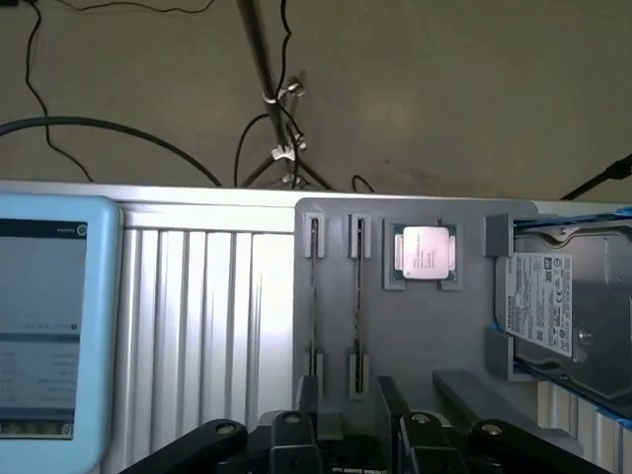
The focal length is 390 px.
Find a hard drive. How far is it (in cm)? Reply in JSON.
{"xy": [563, 306], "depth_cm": 23.6}
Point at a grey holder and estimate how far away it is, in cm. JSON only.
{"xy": [425, 336], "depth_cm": 32.4}
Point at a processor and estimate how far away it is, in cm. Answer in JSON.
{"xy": [425, 255], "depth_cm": 31.2}
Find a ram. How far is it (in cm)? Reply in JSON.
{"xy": [357, 296], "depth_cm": 32.1}
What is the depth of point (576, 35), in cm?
123.4
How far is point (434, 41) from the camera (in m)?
1.212
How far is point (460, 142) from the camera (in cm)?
119.8
